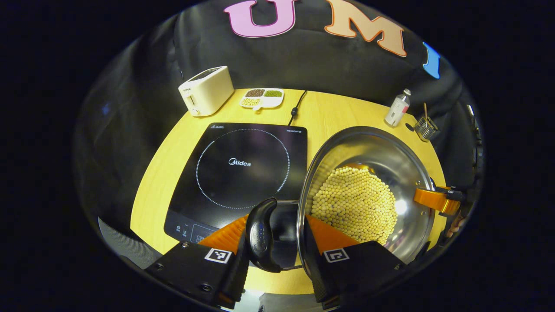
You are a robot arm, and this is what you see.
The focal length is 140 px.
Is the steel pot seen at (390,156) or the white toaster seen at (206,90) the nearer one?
The steel pot.
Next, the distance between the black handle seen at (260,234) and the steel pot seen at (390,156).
Around 25.3 centimeters.
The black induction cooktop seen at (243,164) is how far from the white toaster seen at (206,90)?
Around 32.7 centimeters.
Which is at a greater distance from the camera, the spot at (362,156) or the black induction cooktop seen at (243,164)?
The black induction cooktop seen at (243,164).
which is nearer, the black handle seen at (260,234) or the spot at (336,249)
The spot at (336,249).
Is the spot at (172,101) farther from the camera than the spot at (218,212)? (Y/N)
Y.
